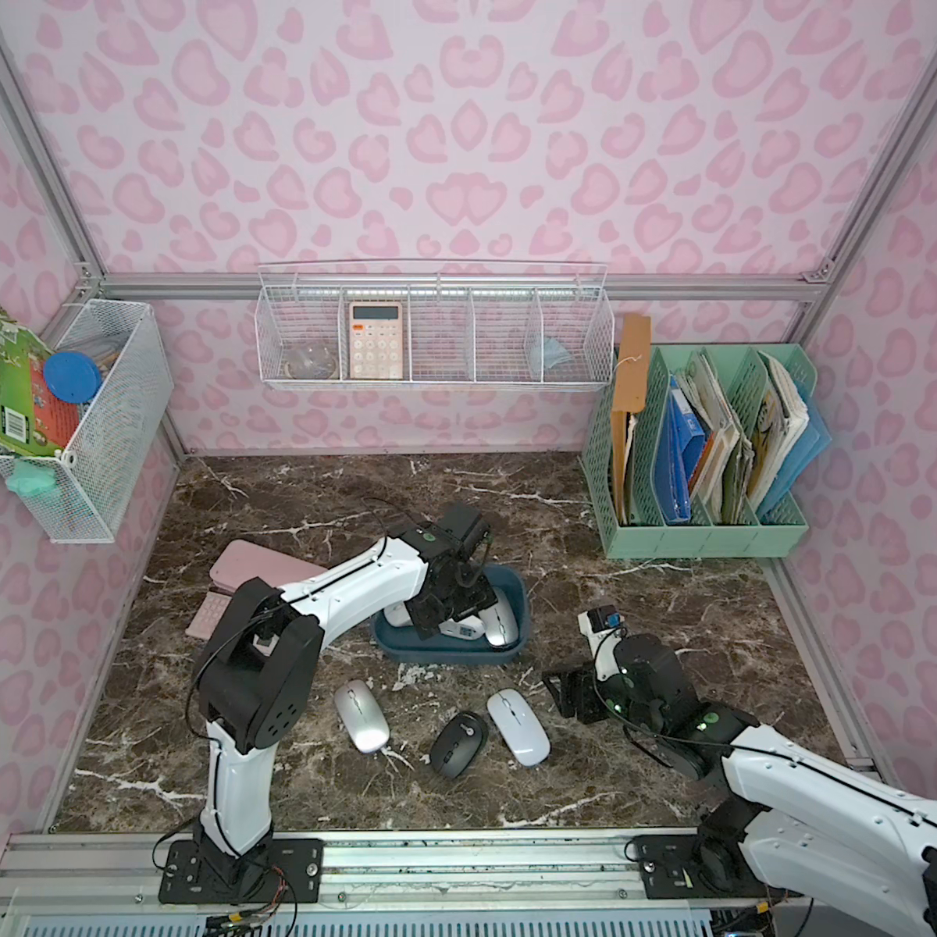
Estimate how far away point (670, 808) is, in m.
0.797
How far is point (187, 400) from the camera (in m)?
1.172
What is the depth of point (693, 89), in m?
0.783
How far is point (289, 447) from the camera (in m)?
1.268
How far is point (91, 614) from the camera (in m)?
0.978
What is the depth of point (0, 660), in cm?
77.4
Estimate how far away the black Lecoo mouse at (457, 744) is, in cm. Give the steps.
Endpoints: (440, 774), (474, 713)
Real size: about 9.4 cm
Size in the image = sqrt((474 - 440)^2 + (774 - 713)^2) = 70 px
Focal length: about 580 px
Depth = focal length * real size / size in the image = 580 * 9.4 / 70 = 77.9 cm
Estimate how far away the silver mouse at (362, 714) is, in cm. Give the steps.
Endpoints: (344, 679), (380, 750)
Real size: about 11.6 cm
Size in the image = sqrt((380 - 344)^2 + (750 - 679)^2) = 80 px
Depth = focal length * real size / size in the image = 580 * 11.6 / 80 = 84.1 cm
